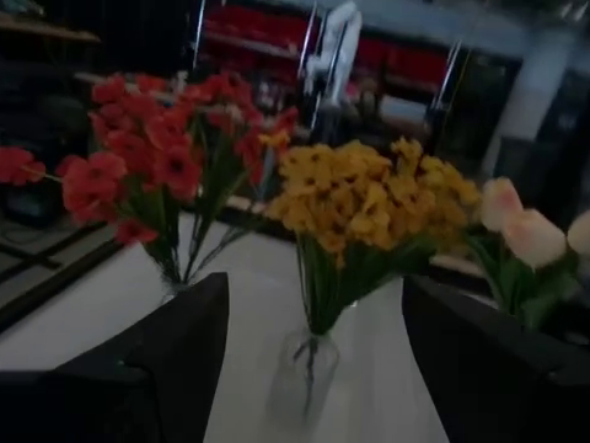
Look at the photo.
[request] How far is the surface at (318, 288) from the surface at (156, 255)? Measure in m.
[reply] 0.164 m
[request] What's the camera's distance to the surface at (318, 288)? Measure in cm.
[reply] 34.7 cm
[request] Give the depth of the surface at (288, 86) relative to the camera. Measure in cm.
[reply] 360.0 cm
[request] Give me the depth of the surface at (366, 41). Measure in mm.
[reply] 3598 mm
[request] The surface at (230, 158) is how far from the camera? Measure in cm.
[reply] 45.1 cm
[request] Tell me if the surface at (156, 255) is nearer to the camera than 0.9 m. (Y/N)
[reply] Y
